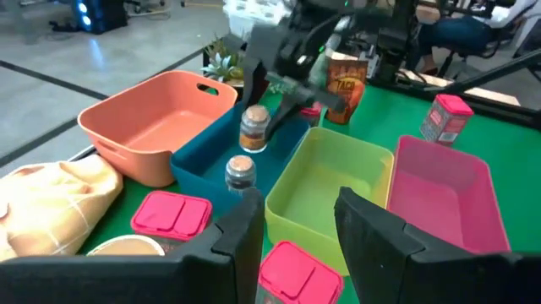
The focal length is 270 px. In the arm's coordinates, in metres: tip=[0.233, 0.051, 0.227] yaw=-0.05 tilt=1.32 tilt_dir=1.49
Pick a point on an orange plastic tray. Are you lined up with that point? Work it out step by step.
Orange plastic tray: at (141, 123)
Going straight down, the gripper lands: below the picture
Error right in the picture ≈ -0.215 m
Error up in the picture ≈ 0.331 m
Picture right, in the arm's axes = (cos(yaw), sin(yaw)) = (cos(-0.05), sin(-0.05)) = (0.999, -0.050)
Picture up, in the arm's axes = (-sin(yaw), cos(yaw)) = (0.050, 0.999)
Move = error right × picture right + error up × picture up = -0.215 × (0.999, -0.050) + 0.331 × (0.050, 0.999) = (-0.198, 0.341) m
Goal = tip + move = (0.233, 0.051) + (-0.198, 0.341) = (0.035, 0.392) m
Distance to move = √((-0.198)² + 0.341²) = 0.394 m
Lined up (within 0.02 m)? 0.394 ≥ 0.02, so no
